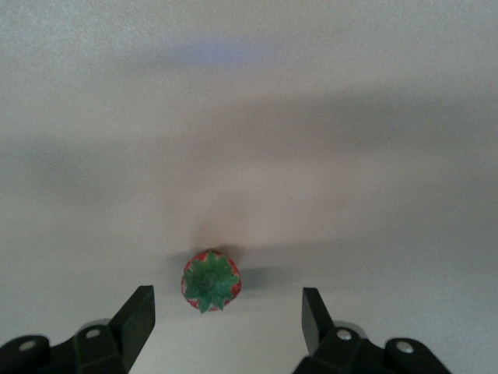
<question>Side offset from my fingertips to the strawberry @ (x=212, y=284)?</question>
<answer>left by 10 millimetres</answer>
